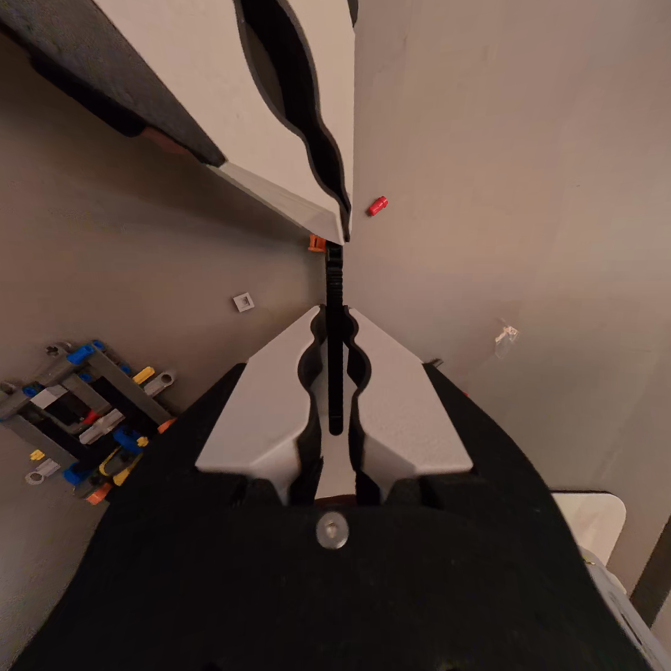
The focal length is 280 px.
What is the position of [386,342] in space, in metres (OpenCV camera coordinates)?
(0.019, 0.003, 0.105)

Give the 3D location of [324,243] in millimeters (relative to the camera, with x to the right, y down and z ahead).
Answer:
(-5, -46, 141)

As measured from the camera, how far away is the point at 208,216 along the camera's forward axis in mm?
138

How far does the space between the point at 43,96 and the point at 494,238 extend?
0.224 m

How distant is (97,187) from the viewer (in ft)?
0.421

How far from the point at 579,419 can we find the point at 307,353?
0.732ft

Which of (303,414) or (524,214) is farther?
(524,214)

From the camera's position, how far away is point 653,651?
0.155 m

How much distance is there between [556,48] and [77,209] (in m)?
0.249

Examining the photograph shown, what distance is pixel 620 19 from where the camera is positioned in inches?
5.74

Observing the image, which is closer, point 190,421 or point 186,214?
point 190,421

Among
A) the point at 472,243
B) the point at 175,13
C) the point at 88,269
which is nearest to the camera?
the point at 175,13

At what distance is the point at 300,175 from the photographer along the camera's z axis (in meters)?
0.091

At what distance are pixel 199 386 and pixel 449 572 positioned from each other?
14.7 centimetres

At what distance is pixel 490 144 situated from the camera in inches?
5.95

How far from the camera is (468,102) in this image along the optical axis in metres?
0.144

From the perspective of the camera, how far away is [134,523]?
54mm
